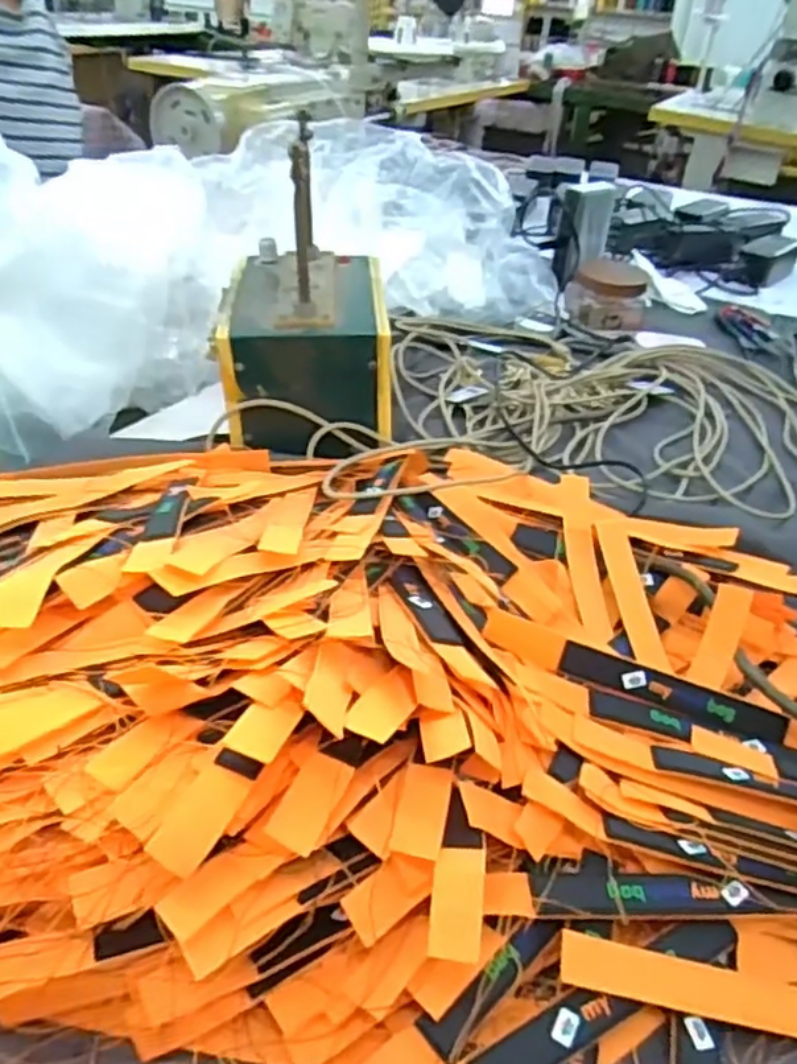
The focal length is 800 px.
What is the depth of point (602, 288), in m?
0.93
